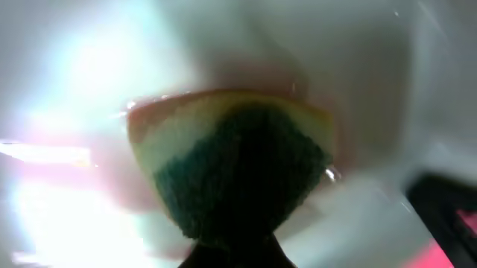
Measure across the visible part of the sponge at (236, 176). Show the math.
True size ~ 4.4 cm
Edge pixels: (224, 90), (247, 244)
Size in the image = sqrt((247 - 224)**2 + (244 - 90)**2) = 156 px
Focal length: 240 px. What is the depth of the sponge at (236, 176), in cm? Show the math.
Distance = focal length * true size / size in the image = 240 * 4.4 / 156 = 6.8 cm
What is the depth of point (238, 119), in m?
0.074
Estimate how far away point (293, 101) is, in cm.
7.8
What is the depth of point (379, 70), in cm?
8.0
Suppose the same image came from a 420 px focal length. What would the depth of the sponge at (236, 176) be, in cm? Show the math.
Distance = focal length * true size / size in the image = 420 * 4.4 / 156 = 11.8 cm
